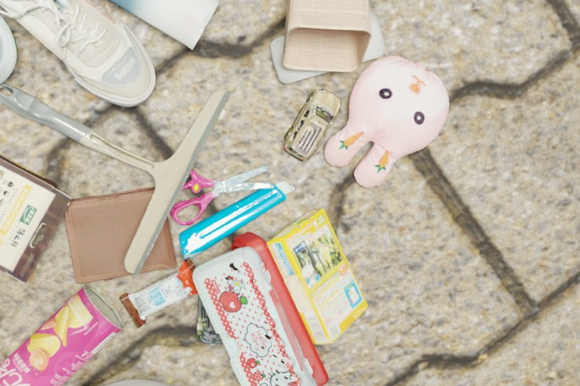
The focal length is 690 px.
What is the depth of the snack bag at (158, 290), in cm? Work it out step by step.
Edge pixels: (124, 307), (194, 266)
True size ≈ 9.7 cm
Size in the image = √((194 − 124)² + (307 − 266)²) = 81 px
Distance = focal length × true size ÷ size in the image = 690 × 9.7 ÷ 81 = 82.6 cm
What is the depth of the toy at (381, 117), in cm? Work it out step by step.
Edge pixels: (433, 73), (357, 183)
True size ≈ 16.1 cm
Size in the image = √((433 − 357)² + (183 − 73)²) = 134 px
Distance = focal length × true size ÷ size in the image = 690 × 16.1 ÷ 134 = 82.9 cm
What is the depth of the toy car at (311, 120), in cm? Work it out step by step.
Edge pixels: (331, 91), (292, 156)
True size ≈ 9.0 cm
Size in the image = √((331 − 292)² + (156 − 91)²) = 76 px
Distance = focal length × true size ÷ size in the image = 690 × 9.0 ÷ 76 = 81.7 cm
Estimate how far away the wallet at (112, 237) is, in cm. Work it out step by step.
Edge pixels: (68, 243), (169, 225)
True size ≈ 12.2 cm
Size in the image = √((169 − 68)² + (243 − 225)²) = 103 px
Distance = focal length × true size ÷ size in the image = 690 × 12.2 ÷ 103 = 81.7 cm
